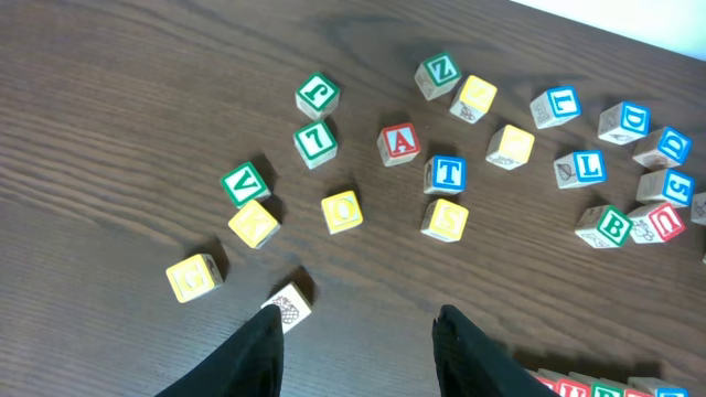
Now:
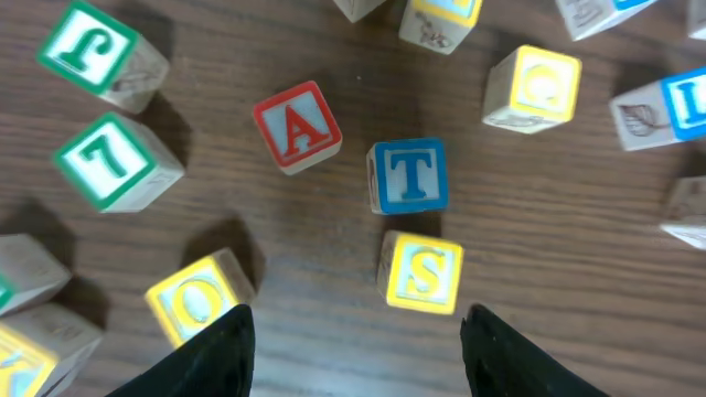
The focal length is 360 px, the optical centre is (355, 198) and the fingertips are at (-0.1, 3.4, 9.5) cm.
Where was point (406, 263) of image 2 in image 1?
[441, 212]
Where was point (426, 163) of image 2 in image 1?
[456, 168]
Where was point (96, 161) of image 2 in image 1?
[311, 138]
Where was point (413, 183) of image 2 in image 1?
[449, 176]
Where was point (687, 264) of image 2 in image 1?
[588, 254]
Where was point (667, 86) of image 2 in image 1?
[576, 156]
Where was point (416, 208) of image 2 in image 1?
[449, 188]
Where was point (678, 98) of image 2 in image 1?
[581, 162]
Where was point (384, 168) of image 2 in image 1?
[437, 166]
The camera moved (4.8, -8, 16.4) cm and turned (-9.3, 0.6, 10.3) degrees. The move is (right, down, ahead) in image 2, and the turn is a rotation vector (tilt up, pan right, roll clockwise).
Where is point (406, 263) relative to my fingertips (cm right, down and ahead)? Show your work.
Same point in image 1: (441, 212)
Lens distortion: small
Without the rotation = (441, 212) rotated by (9.3, -0.6, -10.3) degrees = (434, 138)
Shift in y = 138 - 263 = -125 px
Pixels from centre = 138 - 198 = -60 px
Depth = (focal length * move down - pixels from centre * move ahead) / shift = (360 * (-8) - (-60) * 16.4) / (-125) = (-2880 - (-984)) / (-125) = -1896 / (-125) = 15.2 cm
Right of the camera = (x - centre x) * depth / focal length = (406 - 355) * 15.2 / 360 = 2.2 cm
Down from the camera = (y - centre y) * depth / focal length = (263 - 198) * 15.2 / 360 = 2.7 cm
Offset = (right, down, depth) - fingertips = (2.2, 2.7, 15.2) - (-0.1, 3.4, 9.5) = (2.3, -0.7, 5.7) cm
Would closing now pinch that exact spot? no
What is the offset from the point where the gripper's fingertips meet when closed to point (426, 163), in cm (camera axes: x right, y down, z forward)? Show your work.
Same point in image 1: (456, 168)
Lens distortion: small
Without the rotation = (456, 168) rotated by (9.3, -0.6, -10.3) degrees = (443, 90)
Shift in y = 90 - 163 = -73 px
Pixels from centre = 90 - 198 = -108 px
Depth = (focal length * move down - pixels from centre * move ahead) / shift = (360 * (-8) - (-108) * 16.4) / (-73) = (-2880 - (-1771.2)) / (-73) = -1108.8 / (-73) = 15.2 cm
Right of the camera = (x - centre x) * depth / focal length = (426 - 355) * 15.2 / 360 = 3.0 cm
Down from the camera = (y - centre y) * depth / focal length = (163 - 198) * 15.2 / 360 = -1.5 cm
Offset = (right, down, depth) - fingertips = (3.0, -1.5, 15.2) - (-0.1, 3.4, 9.5) = (3.1, -4.9, 5.7) cm
Would closing now pinch that exact spot? no
